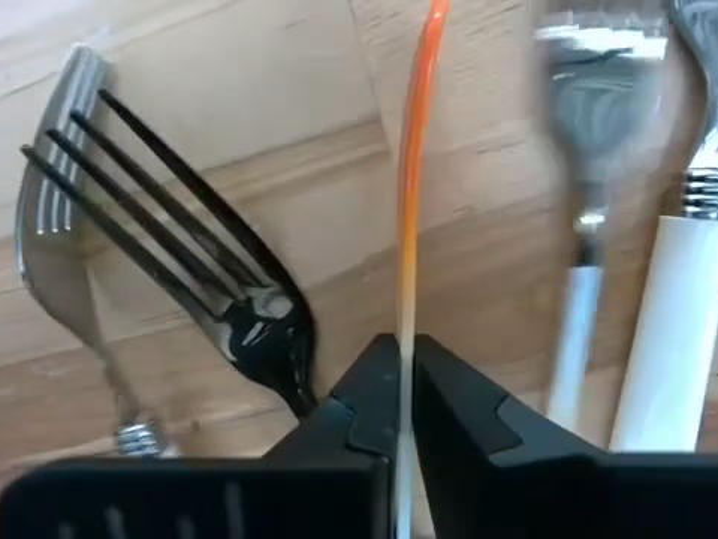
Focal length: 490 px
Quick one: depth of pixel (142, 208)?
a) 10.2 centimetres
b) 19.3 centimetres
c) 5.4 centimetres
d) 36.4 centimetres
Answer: a)
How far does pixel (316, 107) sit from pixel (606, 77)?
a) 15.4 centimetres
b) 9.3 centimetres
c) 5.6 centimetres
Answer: c)
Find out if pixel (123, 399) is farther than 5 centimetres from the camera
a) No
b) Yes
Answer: b)
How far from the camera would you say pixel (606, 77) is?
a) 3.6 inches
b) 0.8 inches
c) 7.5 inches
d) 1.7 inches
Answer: a)
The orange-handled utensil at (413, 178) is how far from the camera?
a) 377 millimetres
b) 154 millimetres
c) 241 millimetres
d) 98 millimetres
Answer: d)
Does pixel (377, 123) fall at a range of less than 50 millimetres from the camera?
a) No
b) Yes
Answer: a)
